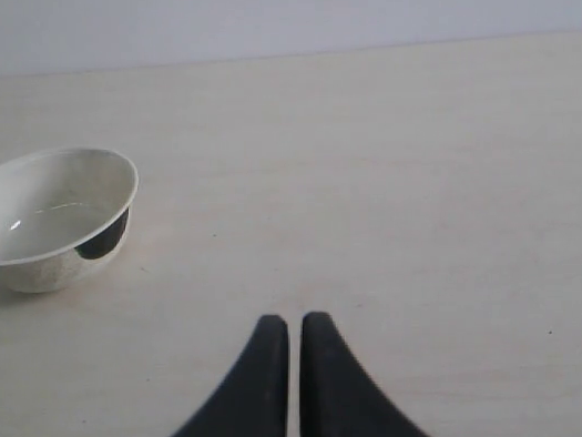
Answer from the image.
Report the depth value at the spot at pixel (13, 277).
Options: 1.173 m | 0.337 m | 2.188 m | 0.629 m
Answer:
0.337 m
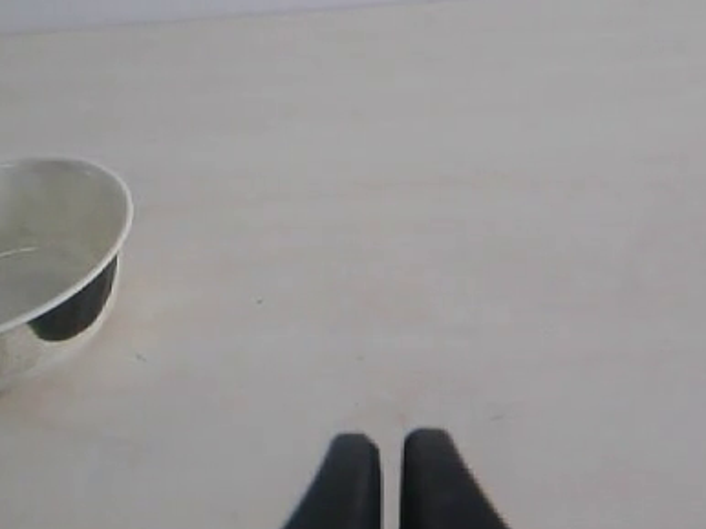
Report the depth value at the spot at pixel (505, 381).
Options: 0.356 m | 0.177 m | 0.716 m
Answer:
0.356 m
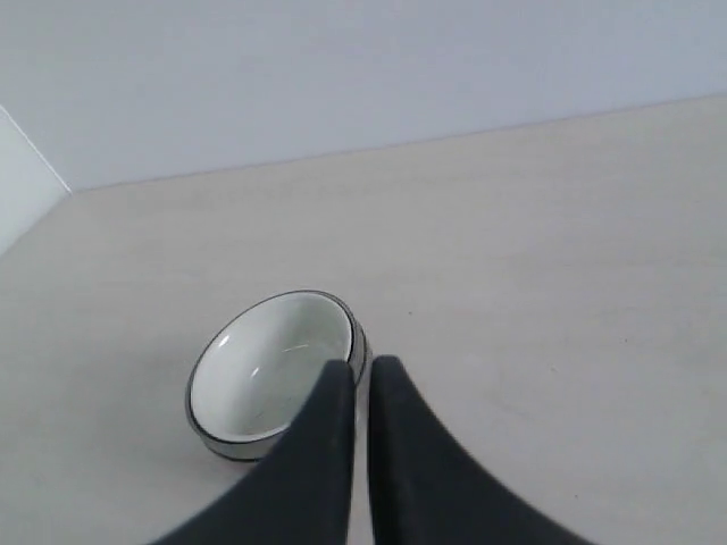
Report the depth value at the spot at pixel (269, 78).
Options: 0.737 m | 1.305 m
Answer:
0.737 m
